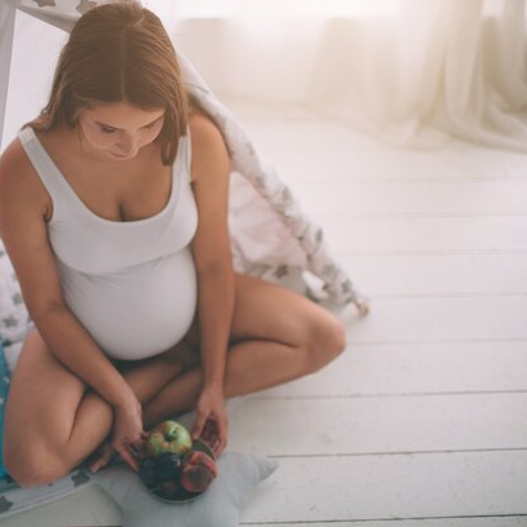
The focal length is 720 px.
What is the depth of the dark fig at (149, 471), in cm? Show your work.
Opposite edges: (147, 458), (149, 488)
Actual span ≈ 4.9 cm
Span in the image = √((149 - 147)² + (488 - 458)²) = 30 px
Depth = focal length × actual span / span in the image = 720 × 4.9 / 30 = 117.6 cm
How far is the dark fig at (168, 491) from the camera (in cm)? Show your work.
Opposite edges: (152, 490), (179, 489)
Actual span ≈ 4.3 cm
Span in the image = √((179 - 152)² + (490 - 489)²) = 27 px
Depth = focal length × actual span / span in the image = 720 × 4.3 / 27 = 114.7 cm
